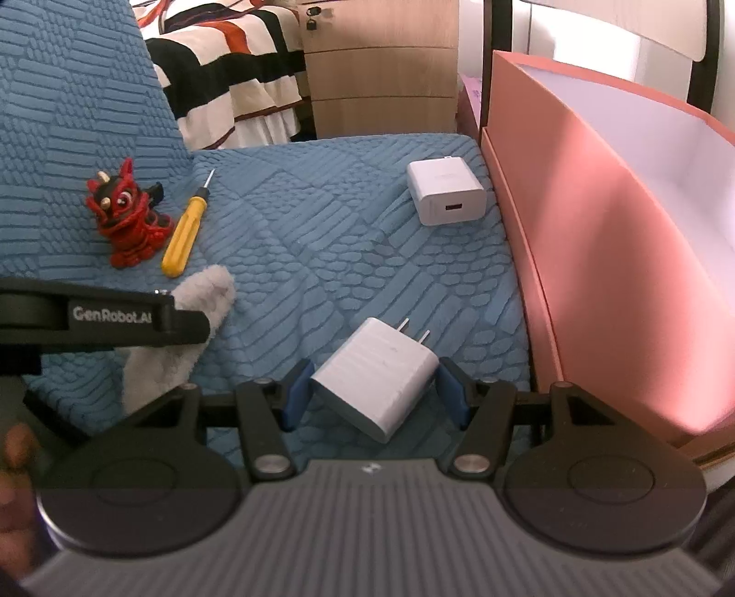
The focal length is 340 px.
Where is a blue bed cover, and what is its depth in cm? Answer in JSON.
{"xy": [322, 239], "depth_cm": 25.5}
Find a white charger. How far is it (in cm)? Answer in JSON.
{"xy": [375, 377], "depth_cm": 12.9}
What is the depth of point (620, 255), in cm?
9.3
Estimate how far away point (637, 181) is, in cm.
8.0
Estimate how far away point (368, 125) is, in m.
0.898
